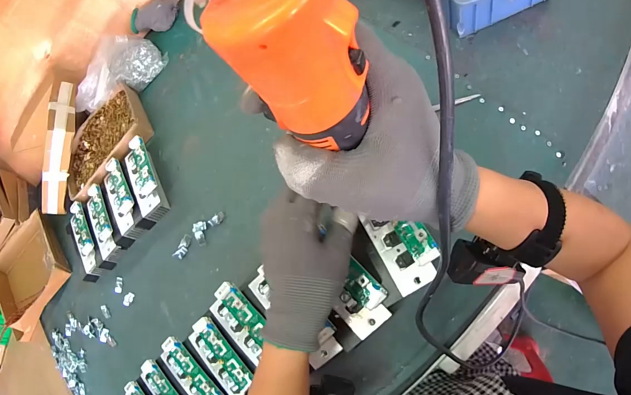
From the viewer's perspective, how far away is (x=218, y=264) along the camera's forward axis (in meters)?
0.454

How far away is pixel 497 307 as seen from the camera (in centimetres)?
36.2

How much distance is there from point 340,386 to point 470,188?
0.236m

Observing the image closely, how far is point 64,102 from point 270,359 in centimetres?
58.3

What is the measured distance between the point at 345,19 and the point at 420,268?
0.293 m

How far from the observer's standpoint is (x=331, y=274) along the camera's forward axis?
27.1 cm

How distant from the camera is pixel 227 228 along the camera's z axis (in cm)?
45.9

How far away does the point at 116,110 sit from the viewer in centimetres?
56.9

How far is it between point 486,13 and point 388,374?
460mm

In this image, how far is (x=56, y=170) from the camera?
19.89 inches

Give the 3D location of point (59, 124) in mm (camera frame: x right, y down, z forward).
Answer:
(-447, -109, 465)

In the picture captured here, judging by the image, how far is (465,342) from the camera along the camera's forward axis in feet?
1.215

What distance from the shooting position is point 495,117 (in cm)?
36.5

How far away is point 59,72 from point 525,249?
2.963 ft

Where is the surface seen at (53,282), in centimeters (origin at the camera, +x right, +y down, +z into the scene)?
(-51.5, 18.7, 51.9)

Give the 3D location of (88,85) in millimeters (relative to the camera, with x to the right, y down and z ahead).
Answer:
(-426, -191, 511)

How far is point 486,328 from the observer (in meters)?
0.366
